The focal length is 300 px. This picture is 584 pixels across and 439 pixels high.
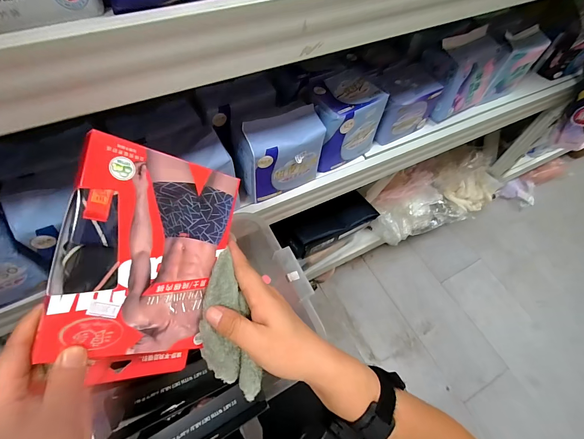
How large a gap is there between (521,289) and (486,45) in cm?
96.4

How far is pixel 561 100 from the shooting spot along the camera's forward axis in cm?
73.1

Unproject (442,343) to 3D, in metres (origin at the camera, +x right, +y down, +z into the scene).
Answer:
(0.486, 0.399, 0.974)

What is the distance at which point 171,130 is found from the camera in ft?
1.369

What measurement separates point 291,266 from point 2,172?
0.376m

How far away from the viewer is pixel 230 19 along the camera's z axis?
25.3 cm

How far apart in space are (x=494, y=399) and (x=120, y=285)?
1089 millimetres

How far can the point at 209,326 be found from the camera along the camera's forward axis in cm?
27.4

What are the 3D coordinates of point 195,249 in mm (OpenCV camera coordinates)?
(-89, 28, 280)

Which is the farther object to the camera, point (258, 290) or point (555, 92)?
point (555, 92)

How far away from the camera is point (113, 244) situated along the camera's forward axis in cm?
23.5

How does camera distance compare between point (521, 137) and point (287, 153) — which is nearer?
point (287, 153)

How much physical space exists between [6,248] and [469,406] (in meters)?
1.112

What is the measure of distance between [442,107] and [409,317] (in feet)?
2.339

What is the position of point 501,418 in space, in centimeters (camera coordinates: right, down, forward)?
(59.7, 56.5, 86.2)

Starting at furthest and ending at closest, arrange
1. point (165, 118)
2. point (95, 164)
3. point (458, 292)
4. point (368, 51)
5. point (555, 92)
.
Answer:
point (458, 292) → point (555, 92) → point (368, 51) → point (165, 118) → point (95, 164)

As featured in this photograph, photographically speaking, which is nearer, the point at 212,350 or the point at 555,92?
the point at 212,350

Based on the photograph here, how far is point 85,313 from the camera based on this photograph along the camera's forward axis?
226mm

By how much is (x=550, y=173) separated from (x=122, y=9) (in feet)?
5.186

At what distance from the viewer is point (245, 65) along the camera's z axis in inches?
11.38

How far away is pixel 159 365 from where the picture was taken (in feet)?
0.983

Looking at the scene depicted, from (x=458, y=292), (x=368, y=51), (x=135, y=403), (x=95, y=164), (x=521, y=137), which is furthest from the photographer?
(x=458, y=292)

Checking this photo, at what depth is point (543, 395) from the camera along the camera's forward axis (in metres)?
0.896
